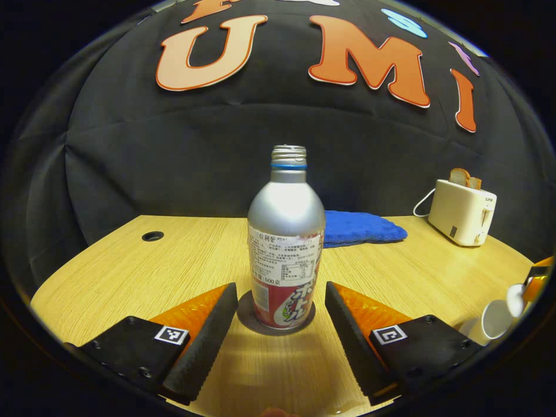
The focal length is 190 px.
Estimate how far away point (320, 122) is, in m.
0.347
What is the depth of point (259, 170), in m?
0.395
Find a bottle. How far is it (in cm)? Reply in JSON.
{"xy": [286, 209], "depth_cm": 11.3}
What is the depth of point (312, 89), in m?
0.310
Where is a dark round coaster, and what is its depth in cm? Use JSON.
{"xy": [247, 317], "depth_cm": 16.4}
